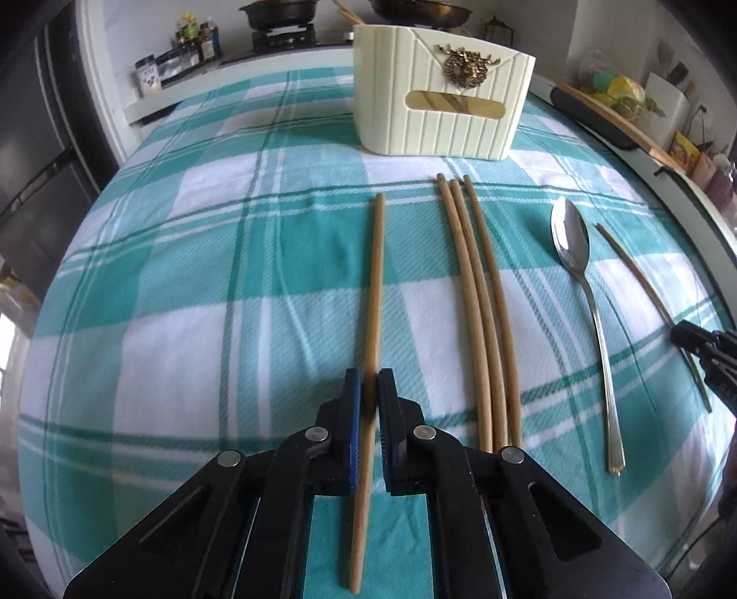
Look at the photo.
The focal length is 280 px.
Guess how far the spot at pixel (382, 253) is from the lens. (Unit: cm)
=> 17.0 cm.
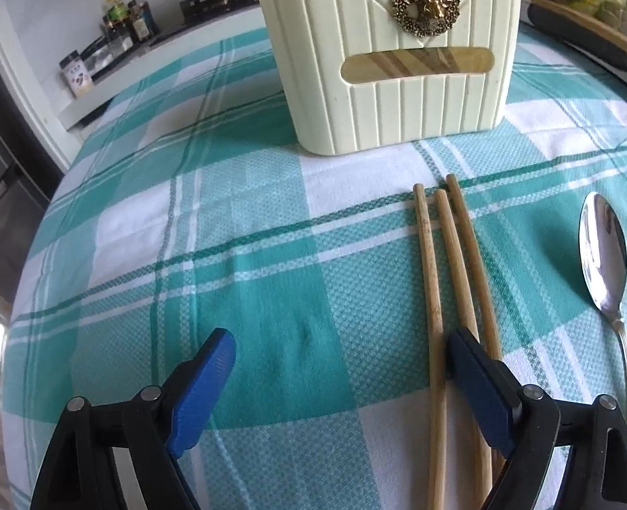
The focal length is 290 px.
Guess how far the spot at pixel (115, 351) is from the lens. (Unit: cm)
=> 14.0 cm.
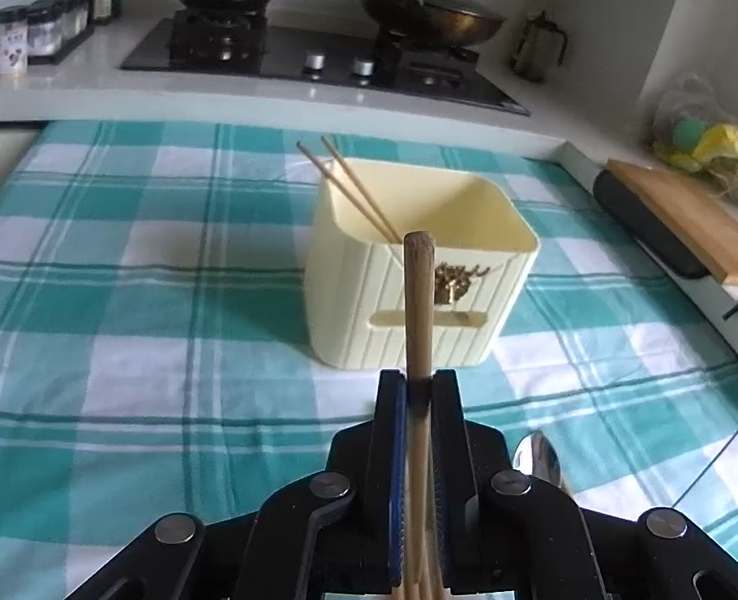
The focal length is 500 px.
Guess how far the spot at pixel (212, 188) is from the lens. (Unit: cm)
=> 57.2 cm.
